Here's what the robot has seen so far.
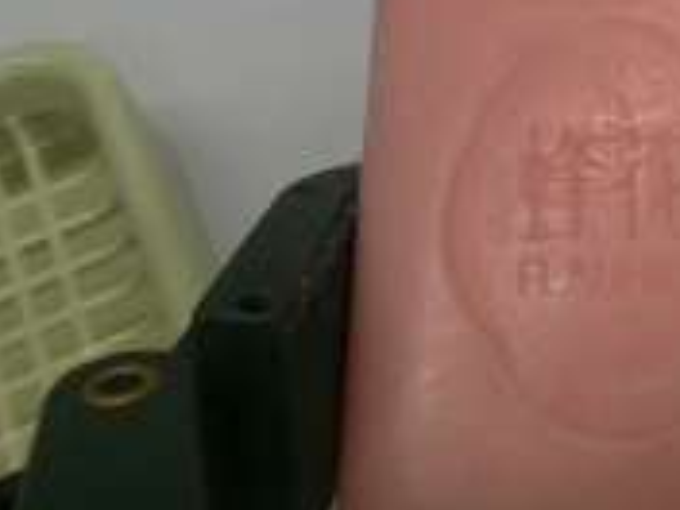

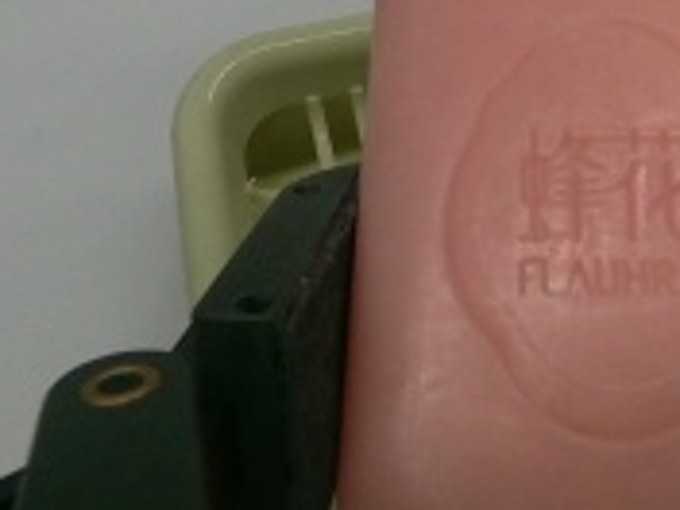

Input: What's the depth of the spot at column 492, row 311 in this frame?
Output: 3 inches
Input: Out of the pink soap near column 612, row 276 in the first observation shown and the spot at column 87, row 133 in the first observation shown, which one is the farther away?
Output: the spot at column 87, row 133 in the first observation shown
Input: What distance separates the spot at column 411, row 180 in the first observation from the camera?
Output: 3 inches
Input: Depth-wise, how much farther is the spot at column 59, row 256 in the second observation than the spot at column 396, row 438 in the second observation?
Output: 4 inches
